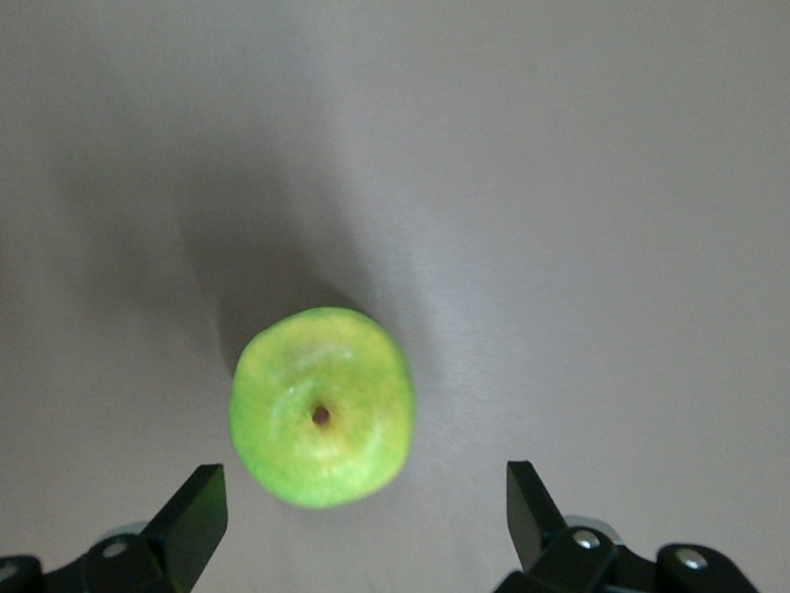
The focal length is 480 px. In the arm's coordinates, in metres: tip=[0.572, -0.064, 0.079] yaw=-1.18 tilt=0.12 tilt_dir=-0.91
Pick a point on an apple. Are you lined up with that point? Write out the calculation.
Apple: pixel (321, 408)
Where the gripper would land: (365, 466)
Gap right in the image: about -0.015 m
Gap up in the image: about 0.021 m
Image right, in the arm's axes = (cos(yaw), sin(yaw)) = (cos(-1.18), sin(-1.18)) = (0.381, -0.925)
Image up, in the arm's axes = (-sin(yaw), cos(yaw)) = (0.925, 0.381)
Move = gap right * image right + gap up * image up = -0.015 * (0.381, -0.925) + 0.021 * (0.925, 0.381) = (0.014, 0.022) m
New position = tip + move = (0.572, -0.064) + (0.014, 0.022) = (0.586, -0.042) m
Distance to move = sqrt(0.014^2 + 0.022^2) = 0.026 m
Lined up (within 0.02 m)? 0.026 >= 0.02, so no
